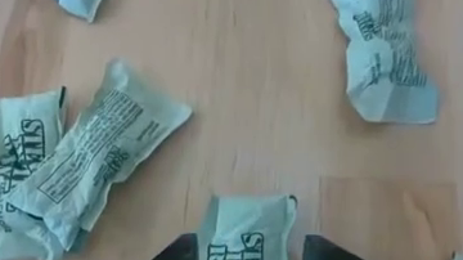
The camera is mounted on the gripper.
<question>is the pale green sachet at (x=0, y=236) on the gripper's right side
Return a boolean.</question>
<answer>false</answer>
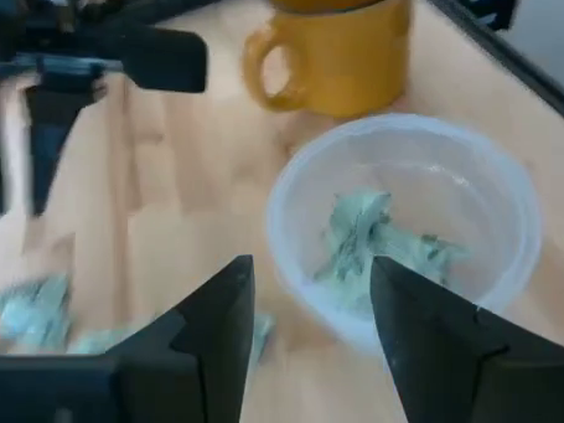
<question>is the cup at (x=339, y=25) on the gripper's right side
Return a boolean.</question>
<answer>true</answer>
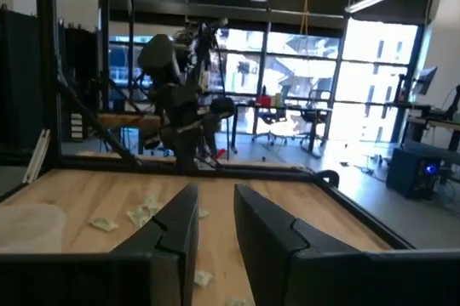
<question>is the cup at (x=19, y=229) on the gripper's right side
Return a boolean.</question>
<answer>false</answer>
